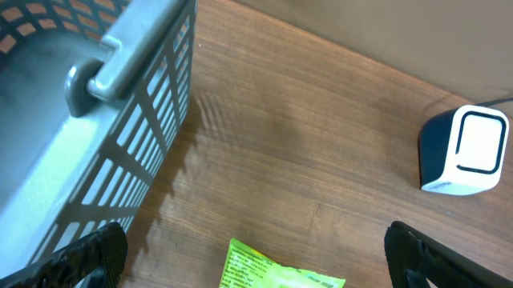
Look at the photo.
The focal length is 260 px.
Which side should I shove the white barcode scanner from, right or left, so it slides out of the frame across the more distant side edge?
=> right
Taking max over x of the image's centre point and the white barcode scanner, which would be picked, the object or the centre?
=> the object
